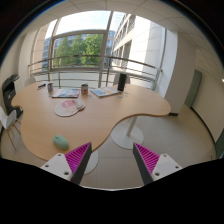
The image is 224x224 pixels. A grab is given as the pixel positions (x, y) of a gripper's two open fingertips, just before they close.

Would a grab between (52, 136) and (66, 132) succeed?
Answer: No

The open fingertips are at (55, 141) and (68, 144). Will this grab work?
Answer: No

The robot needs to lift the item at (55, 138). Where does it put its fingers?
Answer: [[56, 147], [66, 138]]

